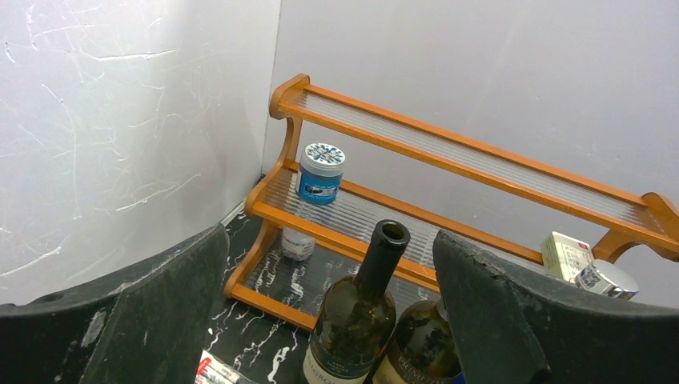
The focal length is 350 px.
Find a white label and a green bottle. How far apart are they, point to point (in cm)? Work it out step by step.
White label: at (310, 364), depth ≈ 36.7 cm
Green bottle: at (357, 316), depth ≈ 31.3 cm
Offset across the image ≈ 8.4 cm
Depth offset = 36.7 - 31.3 = 5.4 cm
Straight-line distance = sqrt(offset across the image^2 + depth offset^2) = sqrt(8.4^2 + 5.4^2) = 10.0 cm
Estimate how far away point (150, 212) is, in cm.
48.8
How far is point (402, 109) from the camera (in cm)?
63.4
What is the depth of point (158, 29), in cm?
37.7
